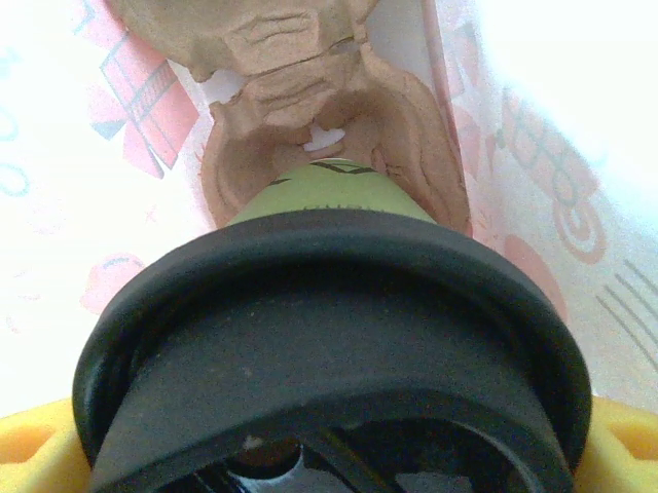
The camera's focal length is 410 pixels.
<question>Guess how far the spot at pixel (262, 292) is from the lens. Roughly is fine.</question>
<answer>About 2 inches from the camera.</answer>
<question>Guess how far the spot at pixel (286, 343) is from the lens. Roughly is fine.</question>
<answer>About 2 inches from the camera.</answer>
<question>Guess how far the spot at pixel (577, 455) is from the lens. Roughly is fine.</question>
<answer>About 3 inches from the camera.</answer>
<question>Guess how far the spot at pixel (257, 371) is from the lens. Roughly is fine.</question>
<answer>About 2 inches from the camera.</answer>
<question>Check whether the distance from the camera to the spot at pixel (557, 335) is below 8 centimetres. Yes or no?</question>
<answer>yes</answer>
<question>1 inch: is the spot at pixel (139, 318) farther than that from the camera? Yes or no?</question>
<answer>yes</answer>
